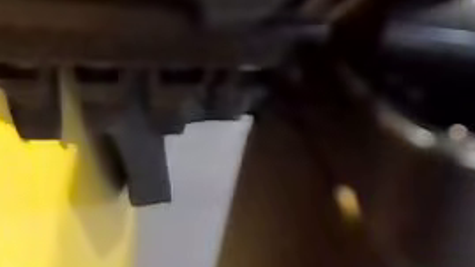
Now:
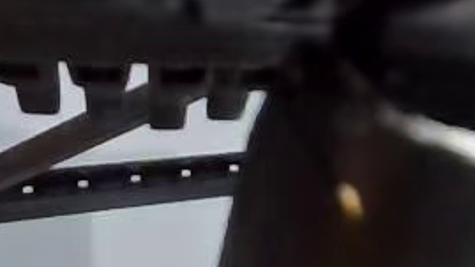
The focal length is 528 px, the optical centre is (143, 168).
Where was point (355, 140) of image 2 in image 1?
on the gripper
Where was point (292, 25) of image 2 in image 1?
on the gripper
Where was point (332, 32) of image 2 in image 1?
on the gripper
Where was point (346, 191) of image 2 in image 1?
on the gripper
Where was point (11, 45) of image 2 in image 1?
on the gripper
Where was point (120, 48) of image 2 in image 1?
on the gripper
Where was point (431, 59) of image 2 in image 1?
on the gripper
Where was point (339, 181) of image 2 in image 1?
on the gripper
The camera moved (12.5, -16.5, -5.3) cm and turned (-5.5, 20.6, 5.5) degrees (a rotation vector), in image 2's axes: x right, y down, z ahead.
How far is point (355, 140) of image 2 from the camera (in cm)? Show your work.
In image 1: it moves with the camera, so can't triangulate
Depth by eye ≈ 4.6 cm
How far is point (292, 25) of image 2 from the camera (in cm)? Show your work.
In image 1: it moves with the camera, so can't triangulate
Depth by eye ≈ 5.5 cm
